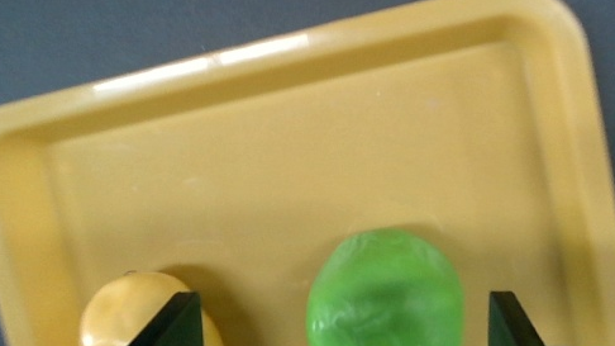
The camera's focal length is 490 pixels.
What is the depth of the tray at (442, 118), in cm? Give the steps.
Physical size ≈ 31.0 cm
Edge pixels: (1, 322), (610, 178)
Size in the image = √((610 − 1)² + (322 − 178)²) = 626 px
Depth = focal length × physical size / size in the image = 490 × 31.0 / 626 = 24.3 cm
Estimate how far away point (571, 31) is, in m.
0.220
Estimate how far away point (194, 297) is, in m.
0.148
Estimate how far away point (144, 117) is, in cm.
26.8
